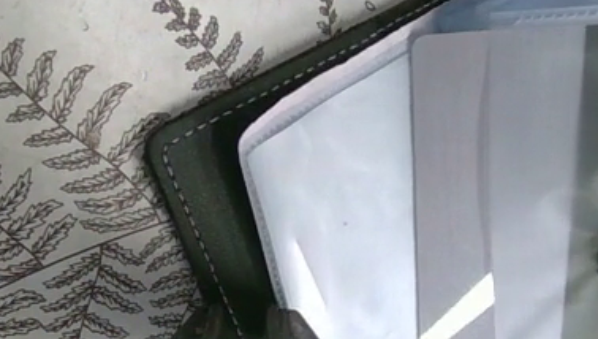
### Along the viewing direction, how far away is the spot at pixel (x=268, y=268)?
15.0 centimeters

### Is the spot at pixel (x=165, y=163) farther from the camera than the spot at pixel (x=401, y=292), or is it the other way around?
the spot at pixel (x=401, y=292)

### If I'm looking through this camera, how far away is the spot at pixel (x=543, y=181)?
16.1 centimeters

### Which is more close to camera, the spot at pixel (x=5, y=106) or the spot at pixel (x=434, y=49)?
the spot at pixel (x=5, y=106)

